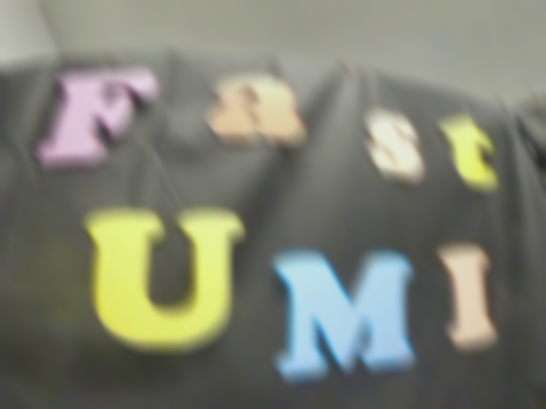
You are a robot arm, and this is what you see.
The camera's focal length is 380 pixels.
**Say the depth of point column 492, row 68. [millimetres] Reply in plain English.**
Maybe 2333 millimeters.

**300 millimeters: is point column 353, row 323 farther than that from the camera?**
Yes.

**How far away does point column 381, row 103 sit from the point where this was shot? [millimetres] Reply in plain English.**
Its depth is about 1185 millimeters.

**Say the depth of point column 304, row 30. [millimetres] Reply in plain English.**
Roughly 2399 millimeters.

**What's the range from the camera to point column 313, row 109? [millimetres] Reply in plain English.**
About 1094 millimeters from the camera.

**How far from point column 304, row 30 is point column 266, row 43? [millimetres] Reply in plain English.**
It comes to 300 millimeters.

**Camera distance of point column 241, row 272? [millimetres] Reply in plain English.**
The depth is 816 millimeters.

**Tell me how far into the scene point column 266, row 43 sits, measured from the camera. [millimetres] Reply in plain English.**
That's 2525 millimeters.

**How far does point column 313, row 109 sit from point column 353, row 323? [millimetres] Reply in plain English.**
Roughly 714 millimeters in a straight line.

